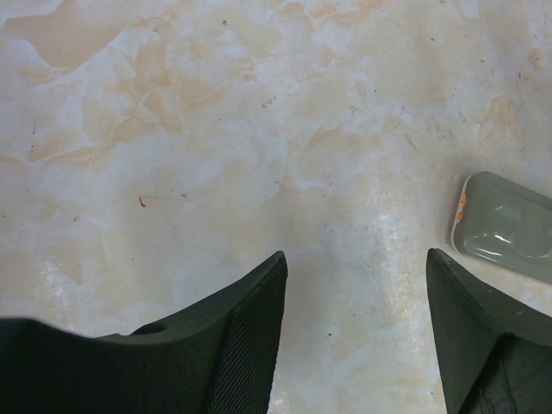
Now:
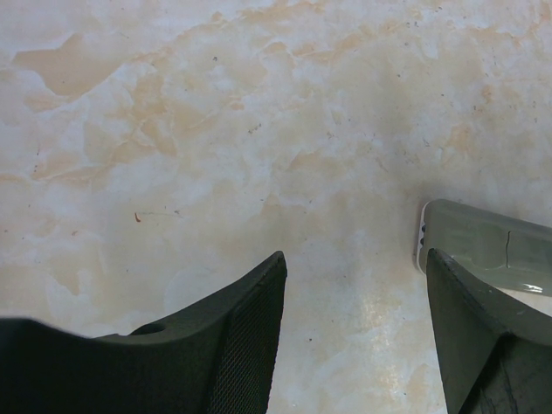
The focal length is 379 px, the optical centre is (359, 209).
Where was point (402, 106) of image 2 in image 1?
[435, 74]
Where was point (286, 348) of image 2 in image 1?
[304, 344]
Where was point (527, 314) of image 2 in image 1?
on the gripper
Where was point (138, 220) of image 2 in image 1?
[143, 205]
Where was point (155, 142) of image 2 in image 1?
[159, 119]
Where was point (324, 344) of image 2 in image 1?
[345, 340]
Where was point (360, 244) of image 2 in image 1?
[385, 232]
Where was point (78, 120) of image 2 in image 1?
[75, 95]
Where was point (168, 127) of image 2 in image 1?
[173, 101]
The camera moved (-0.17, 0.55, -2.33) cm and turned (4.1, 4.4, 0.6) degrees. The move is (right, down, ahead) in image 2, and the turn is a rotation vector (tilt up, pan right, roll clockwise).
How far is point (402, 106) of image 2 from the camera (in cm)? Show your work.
In image 1: (435, 74)
Lens distortion: small
Corrected for the turn = (435, 74) rotated by (-4.1, -4.4, -0.6) degrees = (403, 105)
Disparity in x = 403 - 402 = 1 px, too small to triangulate
Depth ~ 25.4 cm
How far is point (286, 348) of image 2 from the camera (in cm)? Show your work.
In image 1: (304, 344)
Lens distortion: small
Corrected for the turn = (304, 344) rotated by (-4.1, -4.4, -0.6) degrees = (273, 378)
Disparity in y = 378 - 348 = 30 px
Pixels from centre = 378 - 209 = 169 px
Depth = (focal length * move down - pixels from centre * move ahead) / disparity = (379 * 0.55 - 169 * (-2.33)) / 30 = (208.45 - (-393.77)) / 30 = 602.22 / 30 = 20.1 cm
